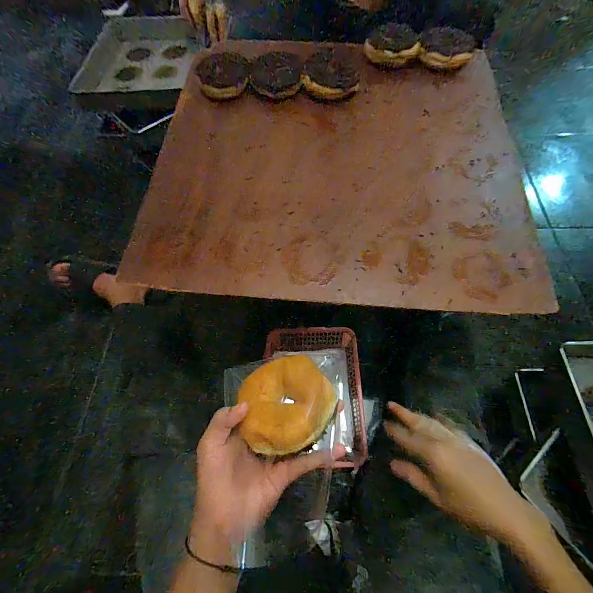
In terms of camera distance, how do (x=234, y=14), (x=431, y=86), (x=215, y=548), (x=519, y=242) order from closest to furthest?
(x=215, y=548) < (x=519, y=242) < (x=234, y=14) < (x=431, y=86)

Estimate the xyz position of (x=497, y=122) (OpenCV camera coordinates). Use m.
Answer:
(0.357, -0.309, 0.549)

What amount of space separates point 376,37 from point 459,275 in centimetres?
48.7

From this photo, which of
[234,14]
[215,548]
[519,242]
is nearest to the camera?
[215,548]

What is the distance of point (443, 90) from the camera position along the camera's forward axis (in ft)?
1.867

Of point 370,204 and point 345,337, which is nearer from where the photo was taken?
point 370,204

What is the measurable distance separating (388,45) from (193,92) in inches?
14.71

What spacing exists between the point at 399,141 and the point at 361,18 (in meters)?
0.255

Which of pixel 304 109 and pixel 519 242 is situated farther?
pixel 304 109

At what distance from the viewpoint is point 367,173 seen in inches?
19.28

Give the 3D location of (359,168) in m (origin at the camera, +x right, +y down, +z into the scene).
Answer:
(0.101, -0.206, 0.495)

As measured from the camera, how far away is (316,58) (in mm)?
549

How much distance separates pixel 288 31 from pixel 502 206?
18.60 inches

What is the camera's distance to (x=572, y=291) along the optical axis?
701 millimetres

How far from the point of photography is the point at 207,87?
51.9 cm

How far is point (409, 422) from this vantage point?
1.204 feet

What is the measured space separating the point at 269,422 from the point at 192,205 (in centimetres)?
29.8

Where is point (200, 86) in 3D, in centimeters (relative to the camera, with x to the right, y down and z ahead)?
(-15.9, -35.0, 51.3)

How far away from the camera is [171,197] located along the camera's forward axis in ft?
1.302

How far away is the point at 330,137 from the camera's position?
53.3 centimetres

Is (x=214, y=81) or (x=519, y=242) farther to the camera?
(x=214, y=81)

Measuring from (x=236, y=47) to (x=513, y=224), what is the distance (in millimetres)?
523

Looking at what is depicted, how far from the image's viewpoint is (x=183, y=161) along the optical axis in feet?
1.397
